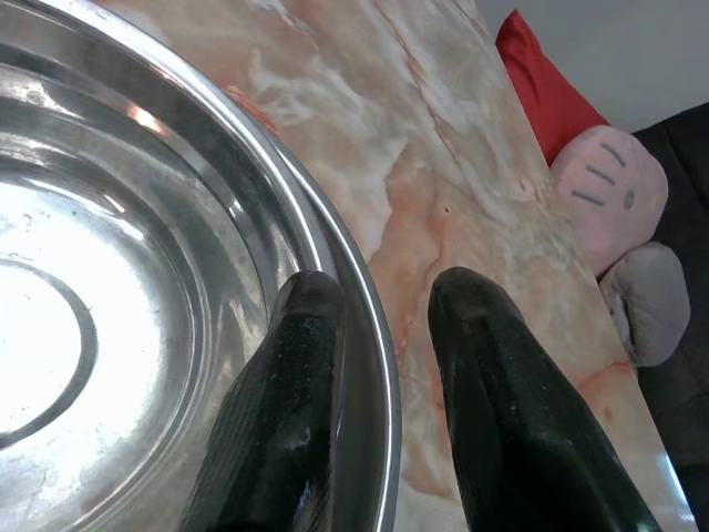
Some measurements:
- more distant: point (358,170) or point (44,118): point (358,170)
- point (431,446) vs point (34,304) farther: point (431,446)
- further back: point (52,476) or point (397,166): point (397,166)
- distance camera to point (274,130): 21.6 centimetres
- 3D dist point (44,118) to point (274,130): 10.3 centimetres
